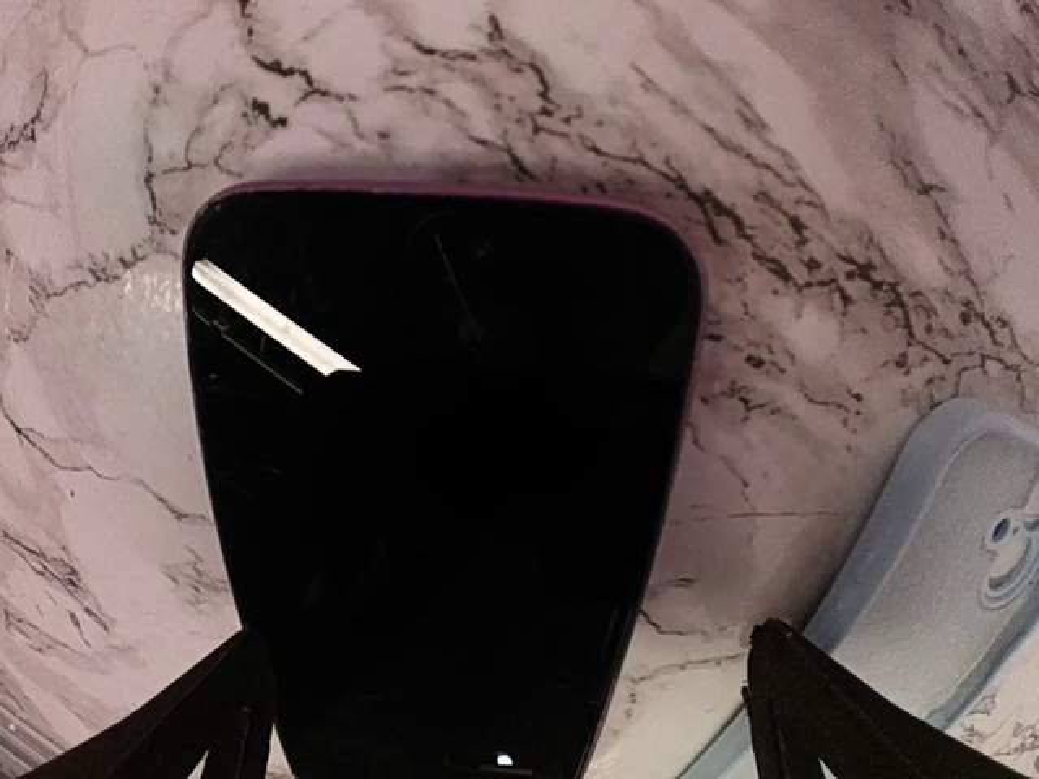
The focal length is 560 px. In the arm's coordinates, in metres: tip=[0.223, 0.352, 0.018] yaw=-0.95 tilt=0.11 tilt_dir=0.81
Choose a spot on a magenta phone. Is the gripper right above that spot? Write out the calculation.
Magenta phone: pixel (442, 374)
Where the gripper would land: (512, 669)
Error right in the image ≈ -0.008 m
Error up in the image ≈ 0.057 m
Image right, in the arm's axes = (cos(yaw), sin(yaw)) = (cos(-0.95), sin(-0.95)) = (0.582, -0.813)
Image up, in the arm's axes = (-sin(yaw), cos(yaw)) = (0.813, 0.582)
Move = error right × image right + error up × image up = -0.008 × (0.582, -0.813) + 0.057 × (0.813, 0.582) = (0.042, 0.040) m
Goal = tip + move = (0.223, 0.352) + (0.042, 0.040) = (0.265, 0.392) m
Length of the move = √(0.042² + 0.040²) = 0.058 m
Lined up (within 0.02 m)? 0.058 ≥ 0.02, so no
